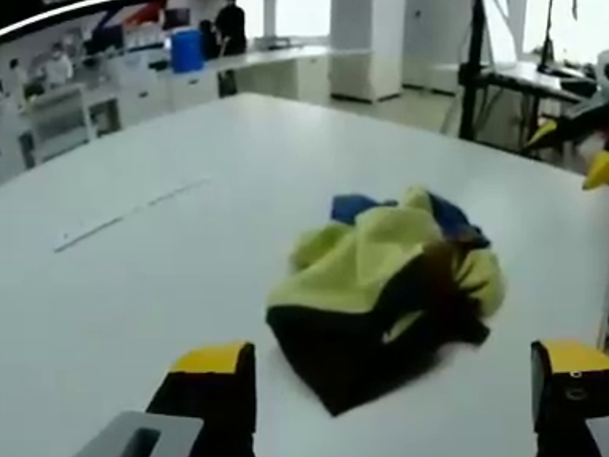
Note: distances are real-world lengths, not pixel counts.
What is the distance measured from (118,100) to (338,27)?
3.273 metres

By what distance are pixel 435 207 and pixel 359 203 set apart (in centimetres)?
8.0

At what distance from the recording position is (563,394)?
61mm

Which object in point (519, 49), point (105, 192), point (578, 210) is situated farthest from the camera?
point (519, 49)

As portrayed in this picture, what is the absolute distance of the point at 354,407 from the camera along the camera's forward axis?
21.1 centimetres

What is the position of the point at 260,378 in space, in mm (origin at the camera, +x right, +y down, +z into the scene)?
(-38, 112, 238)

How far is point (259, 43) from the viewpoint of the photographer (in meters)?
4.201

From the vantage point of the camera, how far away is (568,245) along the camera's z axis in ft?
1.028

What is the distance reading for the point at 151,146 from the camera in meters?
0.726

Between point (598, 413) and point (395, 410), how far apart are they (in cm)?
17.4

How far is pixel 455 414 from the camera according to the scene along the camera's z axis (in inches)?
7.51

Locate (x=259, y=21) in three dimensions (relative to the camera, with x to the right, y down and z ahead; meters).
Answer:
(-1.107, -3.907, 5.647)

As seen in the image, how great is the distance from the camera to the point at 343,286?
10.08 inches

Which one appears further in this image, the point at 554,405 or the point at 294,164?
the point at 294,164

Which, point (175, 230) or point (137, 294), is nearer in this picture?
point (137, 294)

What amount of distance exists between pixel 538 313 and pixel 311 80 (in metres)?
3.151

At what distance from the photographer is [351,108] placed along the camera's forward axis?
396.7 cm

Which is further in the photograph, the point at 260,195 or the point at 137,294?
the point at 260,195

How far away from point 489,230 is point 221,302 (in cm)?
31.2

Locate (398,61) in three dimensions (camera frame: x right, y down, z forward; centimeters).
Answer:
(122.5, -234.4, 416.7)

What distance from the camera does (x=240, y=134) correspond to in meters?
0.738

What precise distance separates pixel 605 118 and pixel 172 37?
286.0 centimetres

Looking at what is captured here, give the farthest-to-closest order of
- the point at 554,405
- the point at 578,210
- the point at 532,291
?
the point at 578,210, the point at 532,291, the point at 554,405
